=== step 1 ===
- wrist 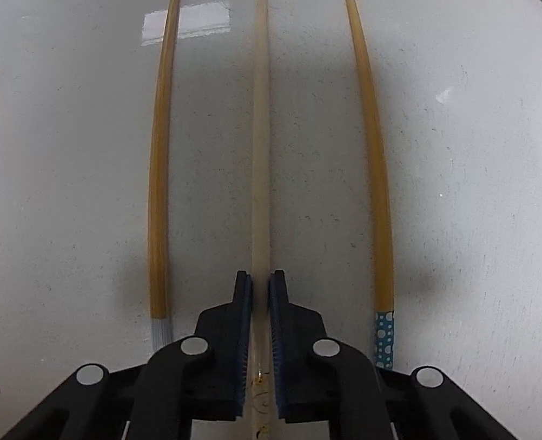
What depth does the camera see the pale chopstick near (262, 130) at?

From the viewpoint of this photo, the pale chopstick near (262, 130) is 138 mm away.

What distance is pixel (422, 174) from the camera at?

Pixel (422, 174) has a depth from the camera of 138 mm.

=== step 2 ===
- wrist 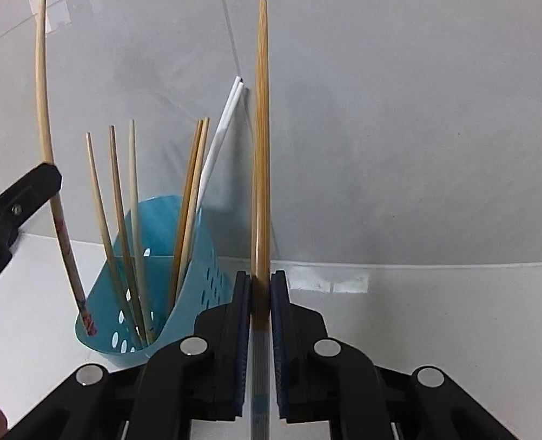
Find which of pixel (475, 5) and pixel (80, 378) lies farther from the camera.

Comparing how far pixel (475, 5) and pixel (80, 378) are from the camera, the farther is pixel (475, 5).

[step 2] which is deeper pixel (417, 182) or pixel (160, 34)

Of the two, pixel (417, 182) and pixel (160, 34), the farther is pixel (417, 182).

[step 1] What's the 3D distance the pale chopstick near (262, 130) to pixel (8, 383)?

The distance from the pale chopstick near (262, 130) to pixel (8, 383) is 191 mm.

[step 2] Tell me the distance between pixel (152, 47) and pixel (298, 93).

The direct distance between pixel (152, 47) and pixel (298, 93) works out to 129 mm.

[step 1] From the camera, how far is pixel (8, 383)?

The camera sees pixel (8, 383) at a depth of 123 mm.

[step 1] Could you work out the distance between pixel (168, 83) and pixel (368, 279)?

Measured in 3D, the distance from pixel (168, 83) to pixel (368, 279) is 124 mm.

